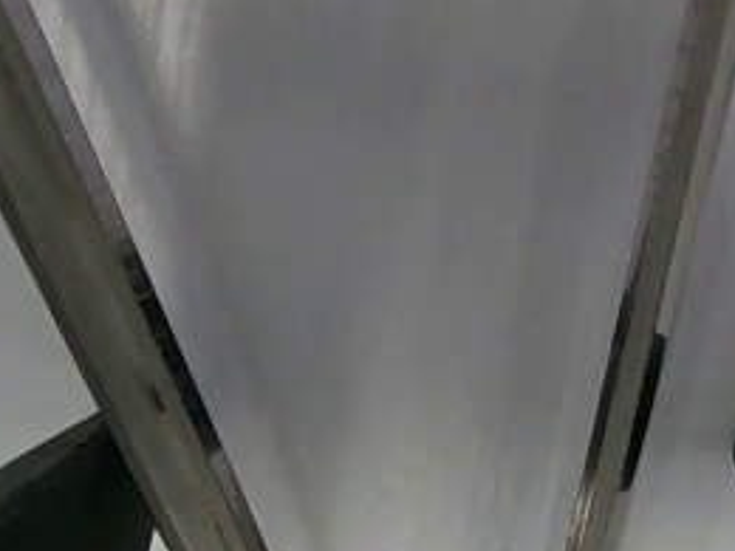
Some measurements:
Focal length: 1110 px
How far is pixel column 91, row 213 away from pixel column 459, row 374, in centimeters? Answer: 5.1 centimeters
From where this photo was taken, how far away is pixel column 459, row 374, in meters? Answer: 0.147 meters
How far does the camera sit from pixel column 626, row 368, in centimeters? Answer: 14.4 centimeters
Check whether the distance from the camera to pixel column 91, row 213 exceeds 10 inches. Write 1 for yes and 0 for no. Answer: 0
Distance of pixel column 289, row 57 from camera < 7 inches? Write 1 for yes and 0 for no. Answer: 1
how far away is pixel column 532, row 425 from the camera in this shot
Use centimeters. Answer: 14.8 centimeters
